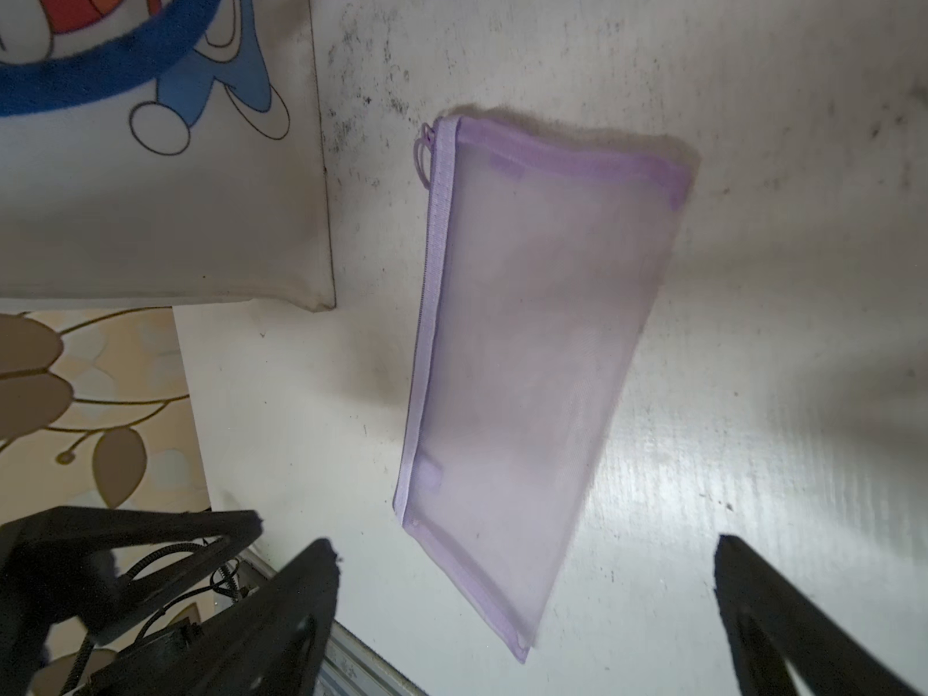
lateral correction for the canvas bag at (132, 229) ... Left
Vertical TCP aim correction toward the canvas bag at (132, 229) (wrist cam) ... Up
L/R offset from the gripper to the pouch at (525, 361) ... Right: 0.002 m
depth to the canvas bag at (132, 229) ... 0.207 m
